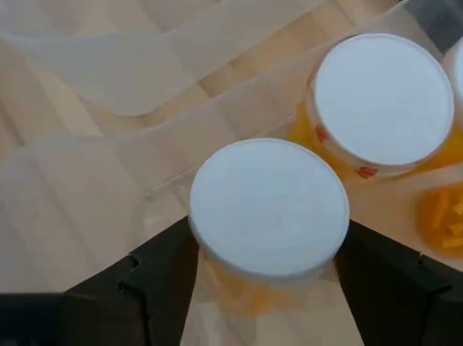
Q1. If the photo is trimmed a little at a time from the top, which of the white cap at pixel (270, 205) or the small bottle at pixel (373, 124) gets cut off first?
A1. The small bottle

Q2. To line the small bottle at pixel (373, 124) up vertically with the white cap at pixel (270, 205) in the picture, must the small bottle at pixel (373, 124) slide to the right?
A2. No

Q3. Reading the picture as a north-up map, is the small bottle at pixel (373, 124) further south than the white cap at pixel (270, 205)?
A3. No

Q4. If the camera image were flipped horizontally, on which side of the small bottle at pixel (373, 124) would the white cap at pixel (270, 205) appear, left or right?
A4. Right

